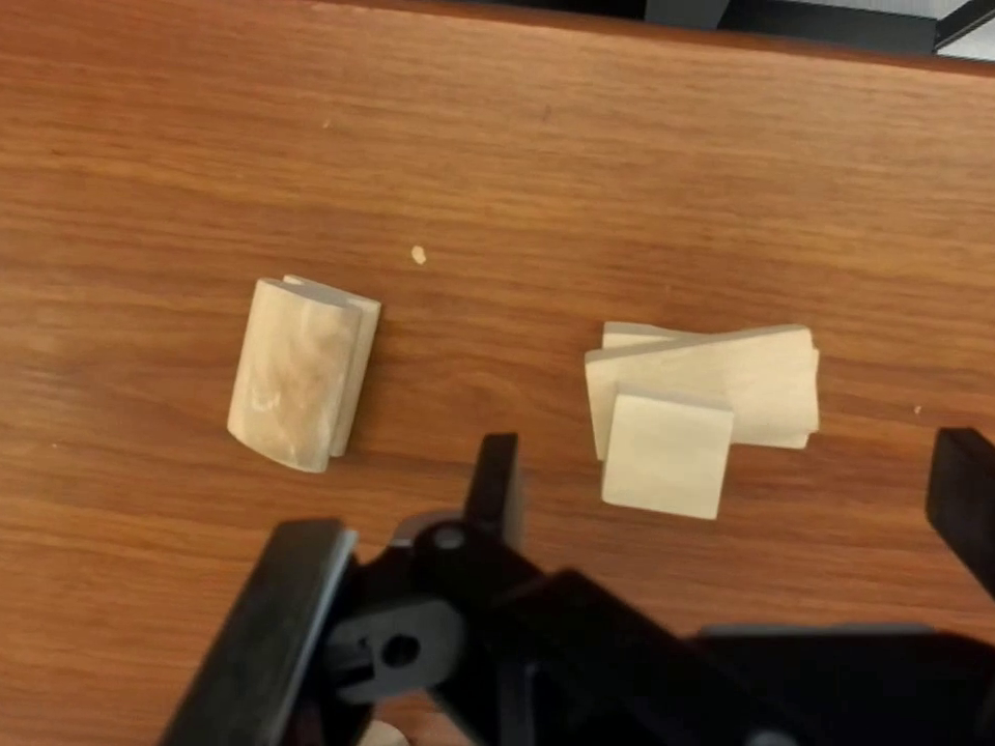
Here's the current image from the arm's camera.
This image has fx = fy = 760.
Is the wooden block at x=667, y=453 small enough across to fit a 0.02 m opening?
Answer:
nope
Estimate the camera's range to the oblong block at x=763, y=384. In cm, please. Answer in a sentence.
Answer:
The distance from the camera to the oblong block at x=763, y=384 is 22 cm.
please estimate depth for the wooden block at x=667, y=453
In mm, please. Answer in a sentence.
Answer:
From where the picture was taken, the wooden block at x=667, y=453 is about 217 mm away.
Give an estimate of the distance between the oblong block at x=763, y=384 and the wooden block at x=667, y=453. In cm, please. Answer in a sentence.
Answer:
The vector from the oblong block at x=763, y=384 to the wooden block at x=667, y=453 has a length of 3 cm.
